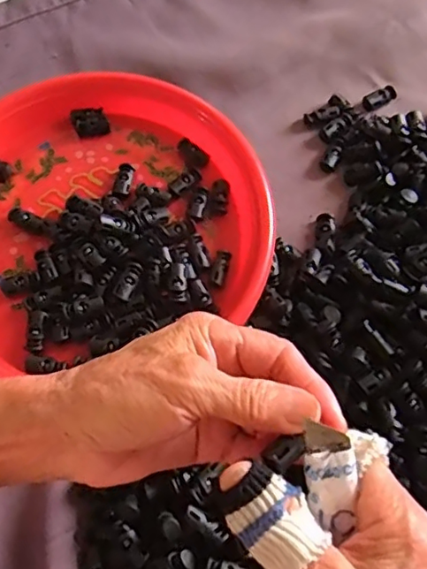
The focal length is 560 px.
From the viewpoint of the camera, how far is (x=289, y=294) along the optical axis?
1.290ft

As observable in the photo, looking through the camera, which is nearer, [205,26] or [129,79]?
[129,79]

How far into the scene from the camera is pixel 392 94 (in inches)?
18.35

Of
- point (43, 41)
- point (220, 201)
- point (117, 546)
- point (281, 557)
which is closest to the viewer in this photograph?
point (281, 557)

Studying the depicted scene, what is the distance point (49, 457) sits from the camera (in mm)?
251

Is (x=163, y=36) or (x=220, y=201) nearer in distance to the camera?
(x=220, y=201)

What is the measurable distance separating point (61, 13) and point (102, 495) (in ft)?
1.346

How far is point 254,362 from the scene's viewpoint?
0.259 meters

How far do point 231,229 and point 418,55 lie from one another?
22.7 cm

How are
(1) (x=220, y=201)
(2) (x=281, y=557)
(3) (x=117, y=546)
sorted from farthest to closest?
(1) (x=220, y=201), (3) (x=117, y=546), (2) (x=281, y=557)

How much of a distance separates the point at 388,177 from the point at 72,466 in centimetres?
29.7

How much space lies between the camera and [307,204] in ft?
1.421

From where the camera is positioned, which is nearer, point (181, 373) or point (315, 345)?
point (181, 373)

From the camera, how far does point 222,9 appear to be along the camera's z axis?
485mm

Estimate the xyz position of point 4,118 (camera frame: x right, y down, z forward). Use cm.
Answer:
(-16.5, -13.1, 42.6)

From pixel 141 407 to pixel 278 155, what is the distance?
0.278 metres

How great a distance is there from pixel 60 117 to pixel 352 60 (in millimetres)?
248

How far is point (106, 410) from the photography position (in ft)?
0.768

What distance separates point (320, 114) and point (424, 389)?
0.230 meters

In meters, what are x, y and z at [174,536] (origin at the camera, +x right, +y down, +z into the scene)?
(-0.022, 0.140, 0.327)

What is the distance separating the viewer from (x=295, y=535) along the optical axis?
0.219 metres

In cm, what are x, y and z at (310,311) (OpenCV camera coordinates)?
(6.3, 1.7, 37.4)

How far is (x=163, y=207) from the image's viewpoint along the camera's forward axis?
41.2cm
